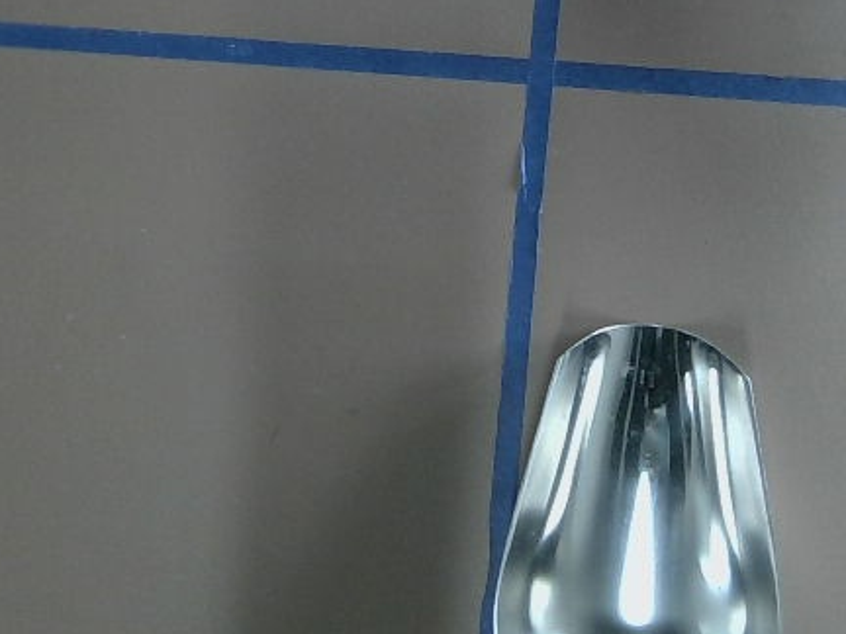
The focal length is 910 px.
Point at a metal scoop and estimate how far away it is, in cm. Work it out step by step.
Position in the image: (639, 566)
Edge pixels: (516, 511), (766, 511)
Size in pixels = 766 − 516 = 250 px
Real size ≈ 9.1 cm
Distance from the camera = focal length × real size / size in pixels = 910 × 9.1 / 250 = 33.1 cm
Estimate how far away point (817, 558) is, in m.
0.345
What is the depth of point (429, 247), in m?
0.352
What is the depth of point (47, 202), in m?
0.363
